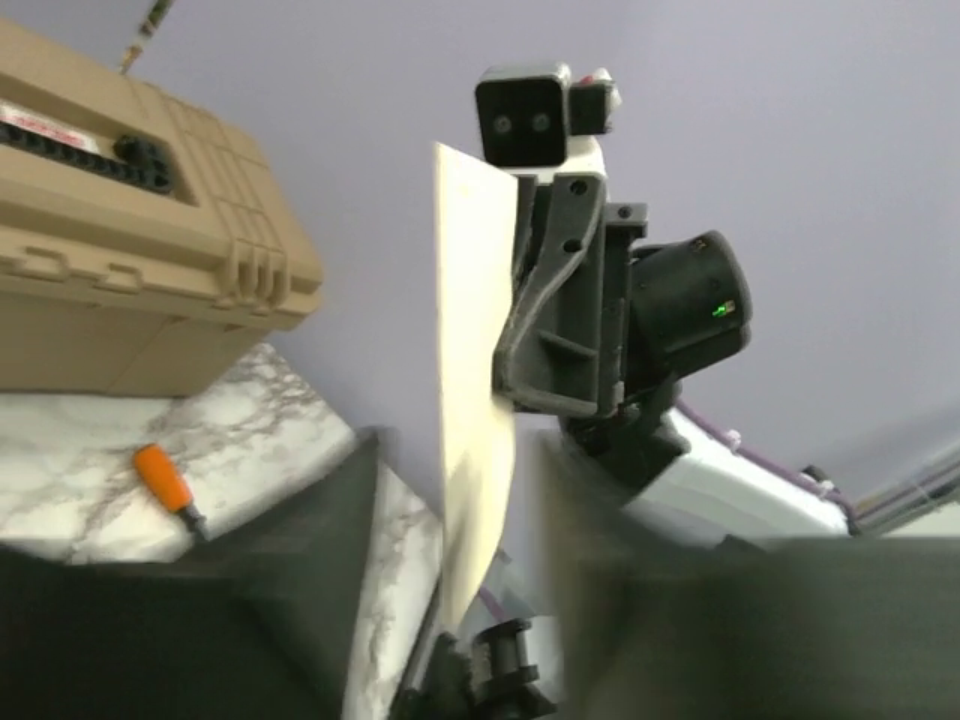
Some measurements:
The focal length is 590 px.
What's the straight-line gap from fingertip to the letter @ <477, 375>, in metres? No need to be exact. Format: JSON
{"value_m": 0.02}

